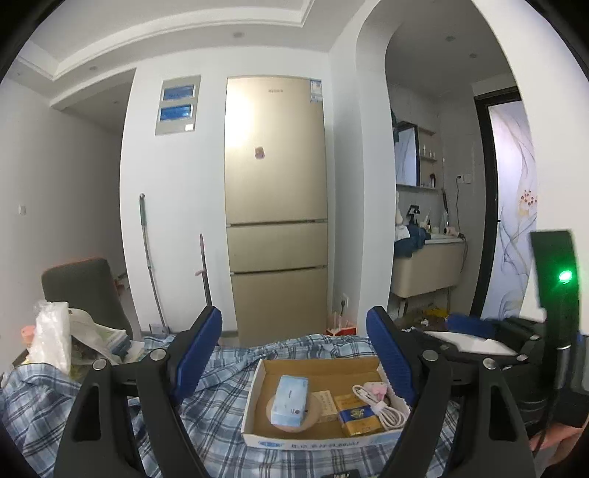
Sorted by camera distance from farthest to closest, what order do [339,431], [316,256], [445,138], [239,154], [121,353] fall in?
[445,138], [316,256], [239,154], [121,353], [339,431]

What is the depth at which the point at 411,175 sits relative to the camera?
181.2 centimetres

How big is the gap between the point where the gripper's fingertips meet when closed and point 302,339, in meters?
0.374

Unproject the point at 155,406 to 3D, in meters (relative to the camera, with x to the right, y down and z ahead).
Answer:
(-0.042, 0.048, 0.046)

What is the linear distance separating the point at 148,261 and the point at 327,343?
1547 mm

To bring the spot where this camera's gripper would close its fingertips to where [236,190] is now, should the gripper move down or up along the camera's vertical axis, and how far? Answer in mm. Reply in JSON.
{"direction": "up", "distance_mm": 315}

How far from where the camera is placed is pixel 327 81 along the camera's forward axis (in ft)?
4.903

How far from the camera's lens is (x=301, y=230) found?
3.798 feet

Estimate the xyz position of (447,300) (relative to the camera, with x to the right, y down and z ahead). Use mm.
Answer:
(1586, 547, 1916)

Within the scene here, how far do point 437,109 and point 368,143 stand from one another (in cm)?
144.6

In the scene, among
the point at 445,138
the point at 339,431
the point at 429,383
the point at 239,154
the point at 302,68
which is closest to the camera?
the point at 429,383

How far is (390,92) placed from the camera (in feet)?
5.256

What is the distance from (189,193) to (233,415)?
58.76 inches

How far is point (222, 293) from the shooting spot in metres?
1.631

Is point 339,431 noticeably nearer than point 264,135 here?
Yes

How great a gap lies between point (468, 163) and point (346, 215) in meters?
1.359

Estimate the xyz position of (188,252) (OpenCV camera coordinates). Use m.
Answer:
(-0.775, 0.030, 1.532)

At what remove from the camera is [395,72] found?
1444 millimetres

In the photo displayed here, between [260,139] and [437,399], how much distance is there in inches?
45.83

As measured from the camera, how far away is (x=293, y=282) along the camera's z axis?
1.193m

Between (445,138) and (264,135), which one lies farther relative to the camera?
(445,138)

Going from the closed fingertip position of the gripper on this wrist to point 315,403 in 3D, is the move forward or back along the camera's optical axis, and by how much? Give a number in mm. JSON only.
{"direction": "forward", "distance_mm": 151}

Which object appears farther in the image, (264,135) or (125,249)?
(125,249)

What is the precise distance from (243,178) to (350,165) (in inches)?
29.59

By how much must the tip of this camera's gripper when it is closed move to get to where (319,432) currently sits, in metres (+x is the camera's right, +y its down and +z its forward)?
(0.038, 0.243, 0.125)

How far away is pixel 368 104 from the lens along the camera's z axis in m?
1.171

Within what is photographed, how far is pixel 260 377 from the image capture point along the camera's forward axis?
0.362 meters
